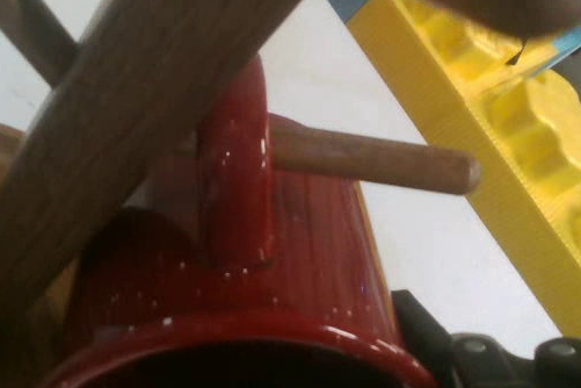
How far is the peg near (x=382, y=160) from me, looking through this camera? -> 5.5 inches.
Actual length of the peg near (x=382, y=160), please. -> 1.6 inches.
